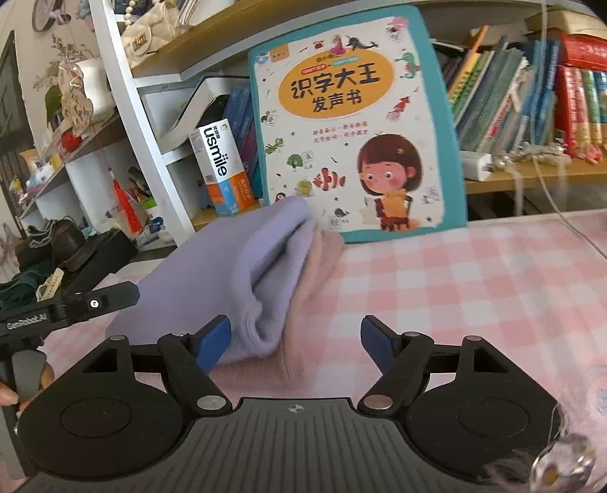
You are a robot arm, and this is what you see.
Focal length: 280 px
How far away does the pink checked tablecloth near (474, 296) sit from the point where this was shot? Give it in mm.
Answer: 192 mm
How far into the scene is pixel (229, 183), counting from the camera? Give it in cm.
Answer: 41.6 cm
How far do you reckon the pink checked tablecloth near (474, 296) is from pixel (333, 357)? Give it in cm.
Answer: 12.3 cm
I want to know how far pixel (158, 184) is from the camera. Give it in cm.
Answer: 41.3 cm
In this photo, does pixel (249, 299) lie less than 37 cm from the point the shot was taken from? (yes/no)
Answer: yes
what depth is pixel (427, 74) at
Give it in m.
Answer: 0.242 m
